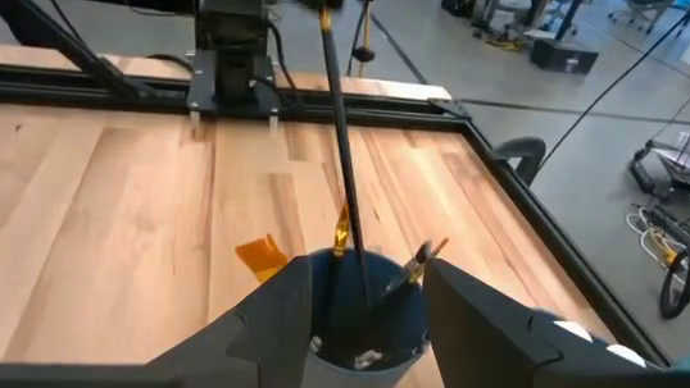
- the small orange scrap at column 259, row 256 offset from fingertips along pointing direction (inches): 2.8
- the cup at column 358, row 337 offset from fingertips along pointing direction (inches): 4.6
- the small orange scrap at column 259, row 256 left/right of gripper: left
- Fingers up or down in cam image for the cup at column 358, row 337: down
